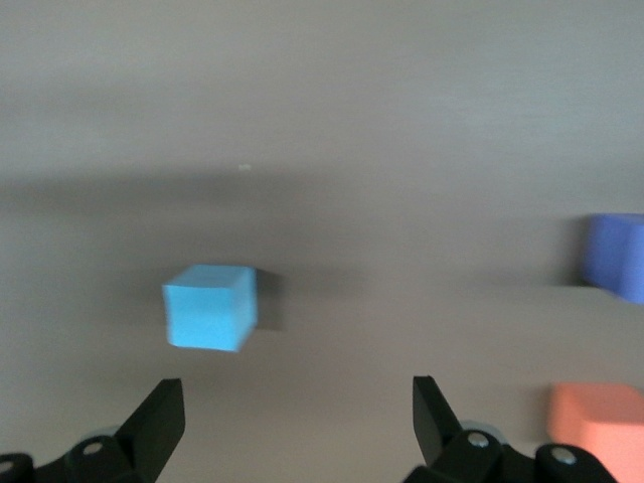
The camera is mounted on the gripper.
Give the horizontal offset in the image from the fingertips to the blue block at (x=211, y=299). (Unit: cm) 8.1 centimetres left.
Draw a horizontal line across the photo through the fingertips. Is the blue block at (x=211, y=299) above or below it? Above.
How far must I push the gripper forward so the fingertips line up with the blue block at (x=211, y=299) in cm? Approximately 16.0 centimetres.
